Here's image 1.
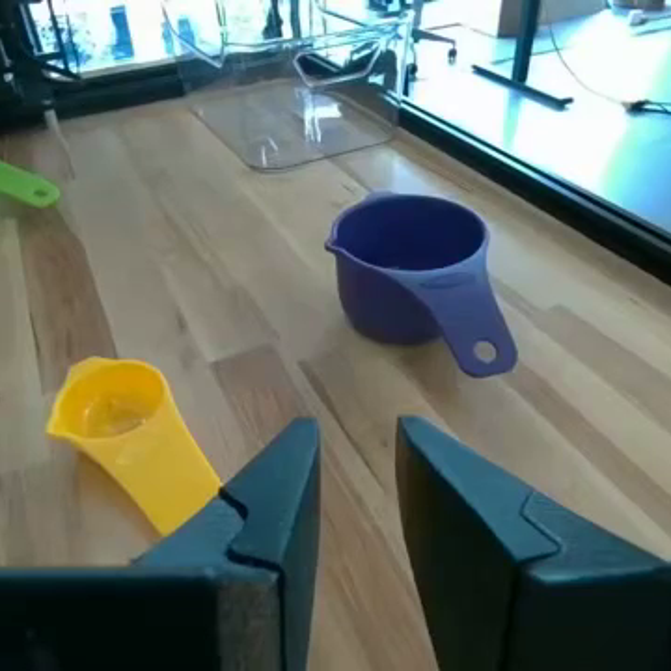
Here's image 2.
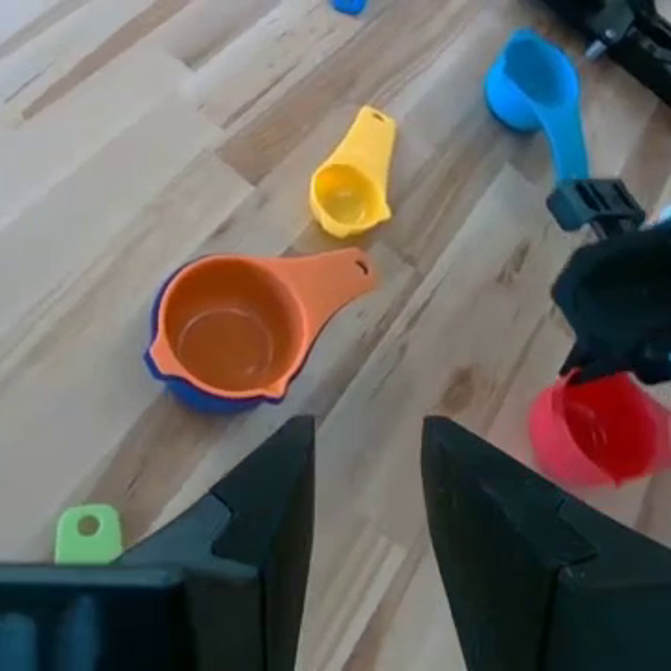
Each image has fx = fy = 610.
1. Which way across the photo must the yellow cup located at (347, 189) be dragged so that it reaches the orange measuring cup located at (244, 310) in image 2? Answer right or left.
Left
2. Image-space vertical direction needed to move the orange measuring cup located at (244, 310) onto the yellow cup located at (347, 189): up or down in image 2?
Up
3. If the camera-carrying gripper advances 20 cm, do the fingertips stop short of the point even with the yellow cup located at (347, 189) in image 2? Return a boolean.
True
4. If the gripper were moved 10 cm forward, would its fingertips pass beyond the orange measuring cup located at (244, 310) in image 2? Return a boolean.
False
